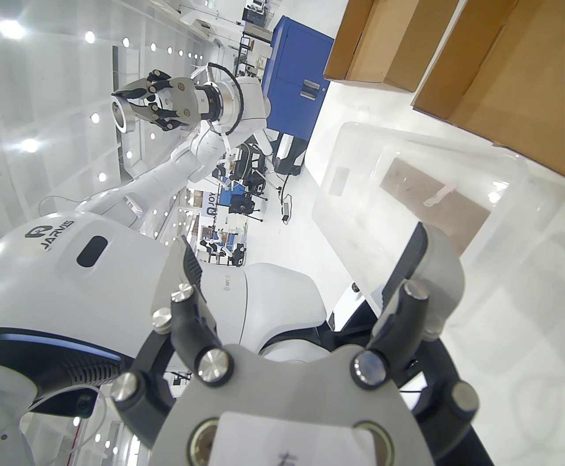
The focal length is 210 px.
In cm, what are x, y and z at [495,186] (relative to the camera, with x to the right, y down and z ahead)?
(23.0, -3.9, 23.2)

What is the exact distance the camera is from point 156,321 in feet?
0.253

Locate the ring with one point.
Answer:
(120, 116)

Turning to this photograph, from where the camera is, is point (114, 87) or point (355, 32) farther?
point (114, 87)

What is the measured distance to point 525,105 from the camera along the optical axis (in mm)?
210

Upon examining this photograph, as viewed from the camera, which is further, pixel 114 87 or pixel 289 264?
pixel 114 87

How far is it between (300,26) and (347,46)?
2.927ft

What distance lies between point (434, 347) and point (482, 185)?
0.858ft

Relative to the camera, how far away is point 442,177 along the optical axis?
293mm

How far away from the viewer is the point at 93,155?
146.12 inches

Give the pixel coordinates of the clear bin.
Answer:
[396,145]

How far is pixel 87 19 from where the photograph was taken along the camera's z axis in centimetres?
281.4

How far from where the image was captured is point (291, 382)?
0.180 ft

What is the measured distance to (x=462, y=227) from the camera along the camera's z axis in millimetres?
258

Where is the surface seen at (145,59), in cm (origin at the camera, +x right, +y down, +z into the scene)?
(-322.2, -355.7, 433.4)

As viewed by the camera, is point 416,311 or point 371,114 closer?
point 416,311

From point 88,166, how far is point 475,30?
5.297m

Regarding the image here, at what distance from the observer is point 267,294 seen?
45.1 cm

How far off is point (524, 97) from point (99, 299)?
58.4 centimetres
